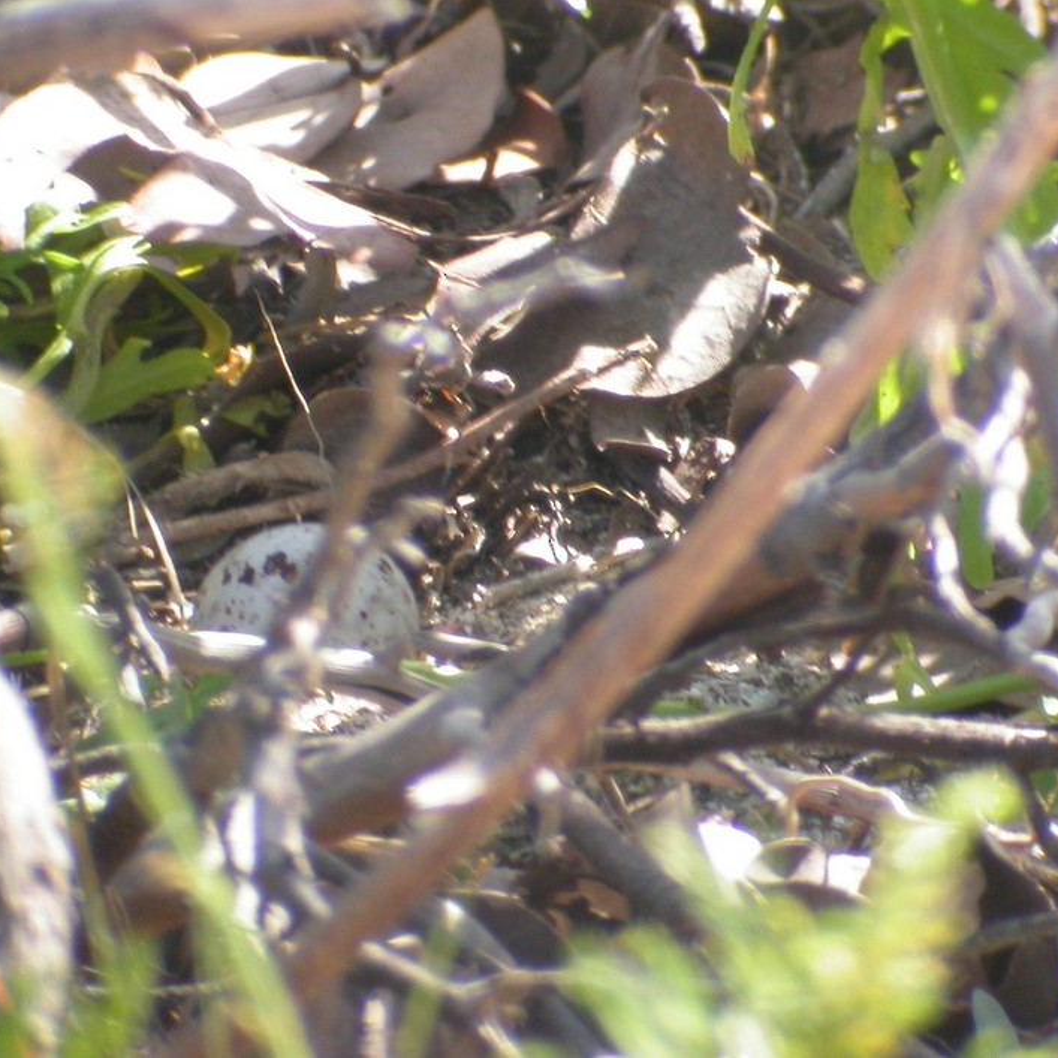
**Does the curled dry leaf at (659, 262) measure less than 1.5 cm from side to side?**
No.

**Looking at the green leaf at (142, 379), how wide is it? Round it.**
That'd be about 1 cm.

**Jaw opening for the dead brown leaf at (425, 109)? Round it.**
I'd estimate 2 cm.

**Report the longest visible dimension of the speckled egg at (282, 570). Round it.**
around 3 cm

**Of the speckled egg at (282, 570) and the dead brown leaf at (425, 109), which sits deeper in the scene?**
The dead brown leaf.

